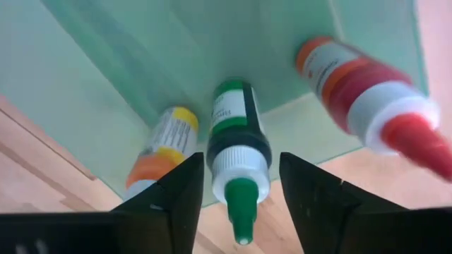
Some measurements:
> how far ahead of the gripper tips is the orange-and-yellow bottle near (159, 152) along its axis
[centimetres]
The orange-and-yellow bottle near (159, 152): 2.6 centimetres.
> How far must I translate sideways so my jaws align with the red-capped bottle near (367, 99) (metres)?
Something like 0.045 metres right.
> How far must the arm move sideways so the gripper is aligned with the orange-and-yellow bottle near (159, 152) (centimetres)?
Probably 5.0 centimetres left.
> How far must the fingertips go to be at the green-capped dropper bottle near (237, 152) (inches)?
0.5 inches from the fingertips.
